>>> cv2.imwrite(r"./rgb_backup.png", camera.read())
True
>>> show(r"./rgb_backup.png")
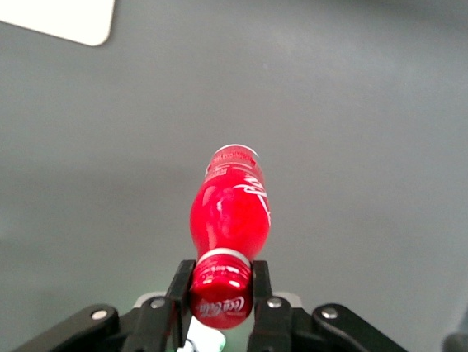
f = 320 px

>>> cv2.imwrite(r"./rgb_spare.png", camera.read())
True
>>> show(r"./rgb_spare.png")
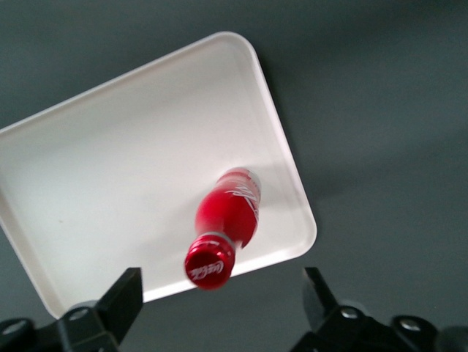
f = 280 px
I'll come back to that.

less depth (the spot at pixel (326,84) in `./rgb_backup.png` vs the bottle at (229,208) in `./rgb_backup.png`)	the bottle at (229,208) in `./rgb_backup.png`
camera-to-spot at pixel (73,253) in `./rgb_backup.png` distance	706 mm
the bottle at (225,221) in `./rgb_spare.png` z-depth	187 mm
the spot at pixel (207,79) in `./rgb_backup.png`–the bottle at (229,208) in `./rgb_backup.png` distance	505 mm
